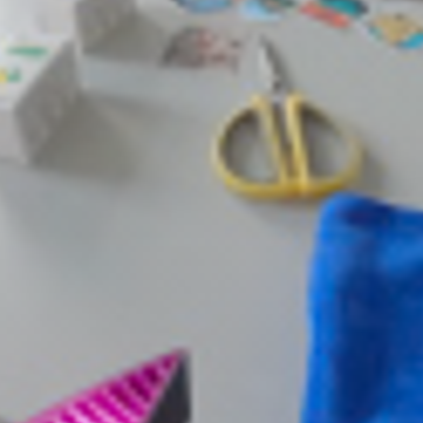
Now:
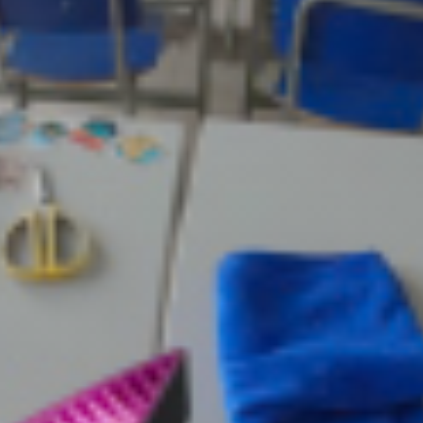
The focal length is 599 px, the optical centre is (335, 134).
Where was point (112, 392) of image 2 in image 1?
on the gripper
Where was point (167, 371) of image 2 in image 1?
on the gripper
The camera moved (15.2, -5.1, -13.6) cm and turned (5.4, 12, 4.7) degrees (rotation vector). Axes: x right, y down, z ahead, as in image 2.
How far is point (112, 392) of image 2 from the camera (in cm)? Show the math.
In image 1: it moves with the camera, so can't triangulate
Depth by eye: about 11.6 cm
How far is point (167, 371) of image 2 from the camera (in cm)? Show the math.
In image 1: it moves with the camera, so can't triangulate
Depth by eye: about 12.8 cm
